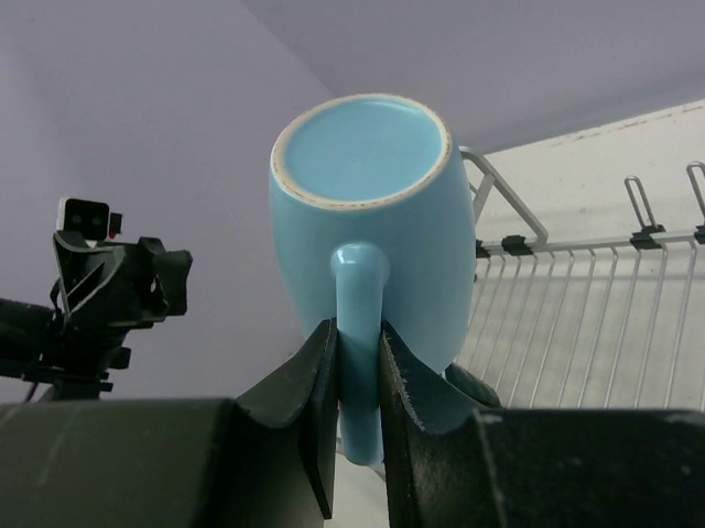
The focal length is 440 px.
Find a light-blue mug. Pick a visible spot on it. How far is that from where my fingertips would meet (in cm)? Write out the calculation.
Where the fingertips would meet: at (357, 322), depth ~ 14.9 cm
Light-blue mug: at (370, 204), depth ~ 11.8 cm
Ahead = object depth - fingertip depth = 11.8 - 14.9 = -3.1 cm
Right of the fingertips ~ 0.4 cm
Down from the fingertips ~ -3.6 cm
Distance = sqrt(ahead**2 + right**2 + down**2) = sqrt((-3.1)**2 + 0.4**2 + (-3.6)**2) = 4.8 cm
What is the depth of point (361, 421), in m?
0.13
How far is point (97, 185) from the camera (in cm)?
70.8
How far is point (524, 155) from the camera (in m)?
0.74
